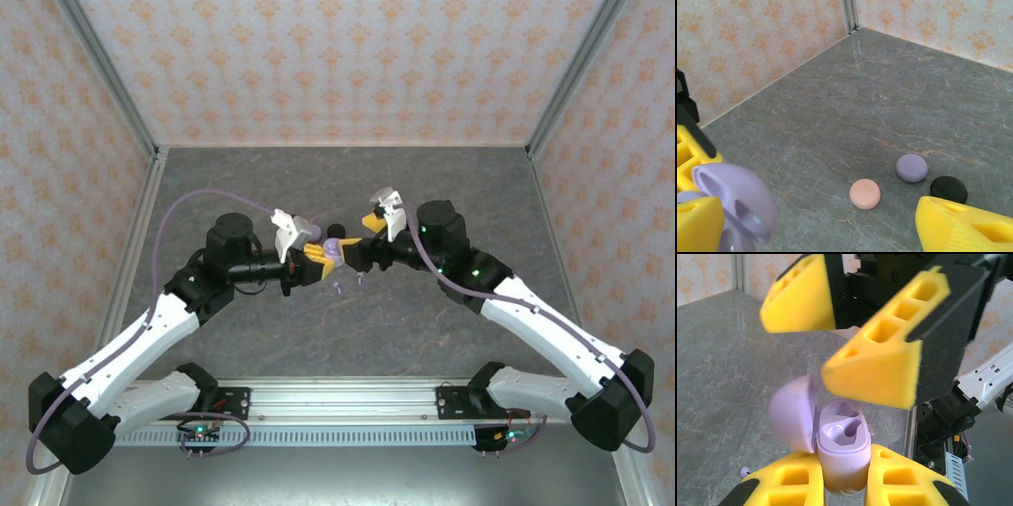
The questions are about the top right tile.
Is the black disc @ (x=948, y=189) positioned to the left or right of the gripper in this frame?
right
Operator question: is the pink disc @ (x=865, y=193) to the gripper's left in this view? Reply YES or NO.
NO
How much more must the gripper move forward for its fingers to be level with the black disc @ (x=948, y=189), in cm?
20 centimetres along the approach axis.
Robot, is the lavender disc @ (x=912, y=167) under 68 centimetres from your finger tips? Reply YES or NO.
YES
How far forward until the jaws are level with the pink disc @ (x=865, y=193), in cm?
About 22 centimetres, forward only.
